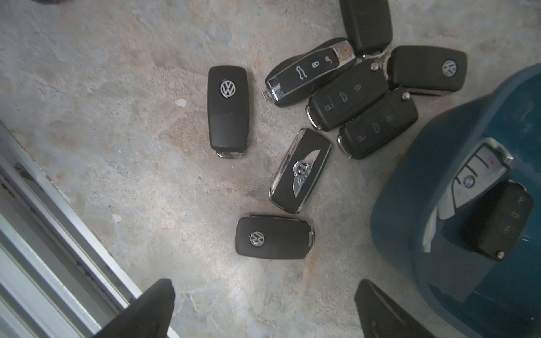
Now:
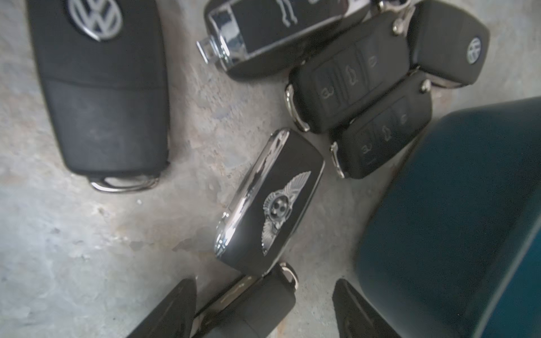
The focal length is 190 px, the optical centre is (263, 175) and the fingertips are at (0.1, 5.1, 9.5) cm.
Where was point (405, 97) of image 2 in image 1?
[388, 104]
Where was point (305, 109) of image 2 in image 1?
[316, 117]
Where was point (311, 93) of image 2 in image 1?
[320, 109]
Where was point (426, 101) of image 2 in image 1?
[410, 105]
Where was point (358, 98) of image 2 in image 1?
[349, 108]
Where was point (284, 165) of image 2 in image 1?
[303, 146]
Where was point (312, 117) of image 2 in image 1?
[322, 121]
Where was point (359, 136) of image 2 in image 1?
[354, 130]
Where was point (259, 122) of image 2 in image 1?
[293, 127]
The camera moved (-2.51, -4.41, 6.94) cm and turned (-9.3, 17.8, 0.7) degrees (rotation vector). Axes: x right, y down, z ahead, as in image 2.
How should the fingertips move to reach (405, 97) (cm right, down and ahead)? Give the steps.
In image 1: (388, 104)
Lens distortion: small
With the camera's turn undone = (388, 104) rotated by (9.3, -17.8, -0.7) degrees = (320, 78)
Shift in x = 320 - 405 = -85 px
Pixels from centre = 320 - 263 = 57 px
Depth = (focal length · move right - pixels from centre · move ahead) / shift = (190 · (-2.51) - 57 · 6.94) / (-85) = (-476.9 - 395.58) / (-85) = -872.48 / (-85) = 10.3 cm
Right of the camera ≈ 7.7 cm
Down from the camera ≈ -4.0 cm
Offset = (right, down, depth) - fingertips = (7.7, -4.0, 10.3) - (0.1, 5.1, 9.5) = (7.6, -9.1, 0.8) cm
Would closing now pinch that exact spot? no
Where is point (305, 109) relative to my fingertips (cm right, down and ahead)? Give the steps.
In image 1: (316, 117)
Lens distortion: small
With the camera's turn undone = (316, 117) rotated by (9.3, -17.8, -0.7) degrees = (256, 84)
Shift in x = 256 - 305 = -49 px
Pixels from centre = 256 - 263 = -7 px
Depth = (focal length · move right - pixels from centre · move ahead) / shift = (190 · (-2.51) - (-7) · 6.94) / (-49) = (-476.9 - (-48.58)) / (-49) = -428.32 / (-49) = 8.7 cm
Right of the camera = (x - centre x) · depth / focal length = (305 - 263) · 8.7 / 190 = 1.9 cm
Down from the camera = (y - centre y) · depth / focal length = (109 - 175) · 8.7 / 190 = -3.0 cm
Offset = (right, down, depth) - fingertips = (1.9, -3.0, 8.7) - (0.1, 5.1, 9.5) = (1.8, -8.1, -0.8) cm
Would closing now pinch that exact spot? no
